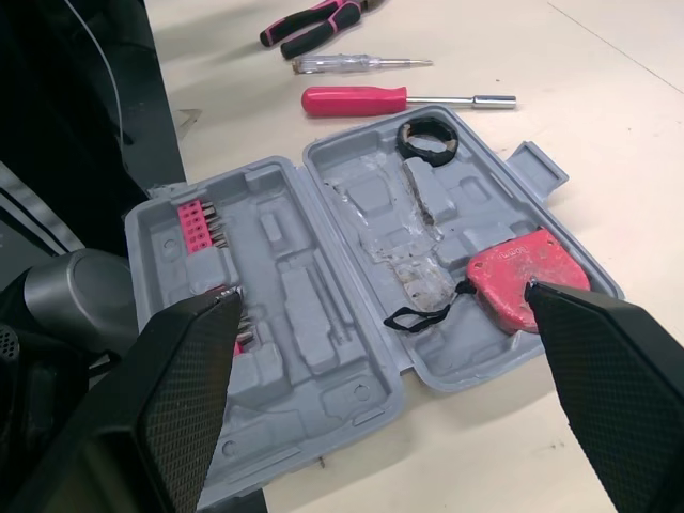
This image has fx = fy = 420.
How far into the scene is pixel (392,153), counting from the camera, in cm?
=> It's roughly 31.7cm from the lens.
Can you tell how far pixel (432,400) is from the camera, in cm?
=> Around 21.8cm.
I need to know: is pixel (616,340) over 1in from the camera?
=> yes
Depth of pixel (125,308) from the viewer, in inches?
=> 14.3in from the camera.
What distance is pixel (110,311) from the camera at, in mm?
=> 350mm or so.
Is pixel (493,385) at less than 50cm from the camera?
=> yes
